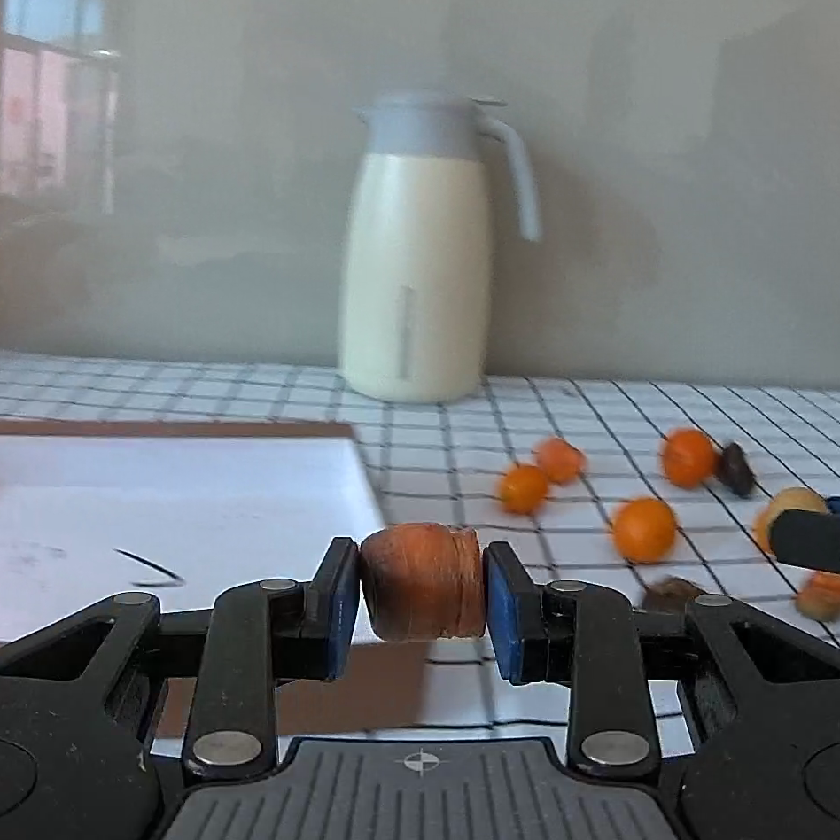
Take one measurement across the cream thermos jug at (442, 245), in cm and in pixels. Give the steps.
Physical span ≈ 27.1 cm
Endpoints: (426, 400), (458, 97)
Span in pixels = √((458 − 426)² + (400 − 97)²) = 305 px
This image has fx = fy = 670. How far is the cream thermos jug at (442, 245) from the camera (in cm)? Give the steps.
Distance = focal length × physical span / span in pixels = 670 × 27.1 / 305 = 59.5 cm
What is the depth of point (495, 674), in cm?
27.5
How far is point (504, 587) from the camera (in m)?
0.12
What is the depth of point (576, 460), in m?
0.46
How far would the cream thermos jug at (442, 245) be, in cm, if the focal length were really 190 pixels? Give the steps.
Distance = focal length × physical span / span in pixels = 190 × 27.1 / 305 = 16.9 cm
